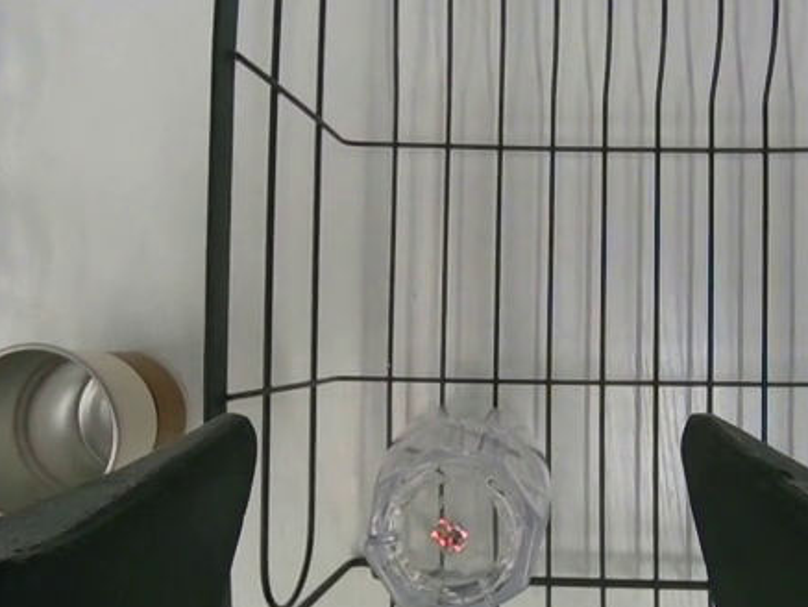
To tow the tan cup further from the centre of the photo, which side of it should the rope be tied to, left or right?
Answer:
Left.
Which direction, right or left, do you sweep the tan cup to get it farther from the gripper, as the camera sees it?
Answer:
Left.
